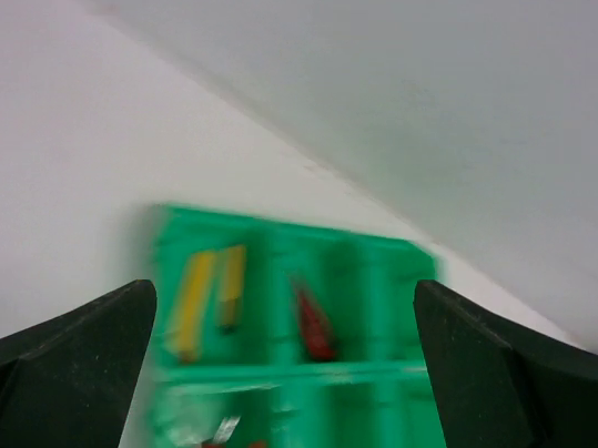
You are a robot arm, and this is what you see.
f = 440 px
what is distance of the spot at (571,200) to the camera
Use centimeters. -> 54.3 cm
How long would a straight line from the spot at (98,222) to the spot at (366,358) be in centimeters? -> 32.2 cm
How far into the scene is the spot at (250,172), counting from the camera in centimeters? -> 56.5 cm
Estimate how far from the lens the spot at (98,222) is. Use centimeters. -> 44.7 cm
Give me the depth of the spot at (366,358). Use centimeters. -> 47.3 cm
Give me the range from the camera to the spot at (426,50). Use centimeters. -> 43.9 cm
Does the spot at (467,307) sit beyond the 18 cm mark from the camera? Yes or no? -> no
